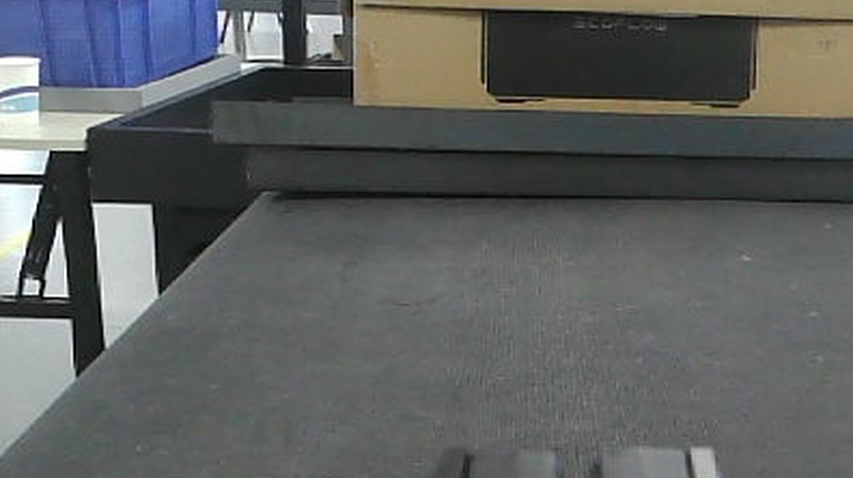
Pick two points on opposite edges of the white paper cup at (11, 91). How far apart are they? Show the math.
True size ≈ 8.4 cm
Endpoints: (11, 57), (11, 123)
Size in the image = 123 - 57 = 66 px
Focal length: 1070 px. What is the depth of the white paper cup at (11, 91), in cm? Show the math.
Distance from the camera = focal length × true size / size in the image = 1070 × 8.4 / 66 = 136.2 cm
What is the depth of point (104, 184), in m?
1.299
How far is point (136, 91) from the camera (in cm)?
146.5
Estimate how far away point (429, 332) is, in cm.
63.6
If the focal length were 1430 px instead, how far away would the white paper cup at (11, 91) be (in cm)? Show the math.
Distance from the camera = focal length × true size / size in the image = 1430 × 8.4 / 66 = 182.0 cm
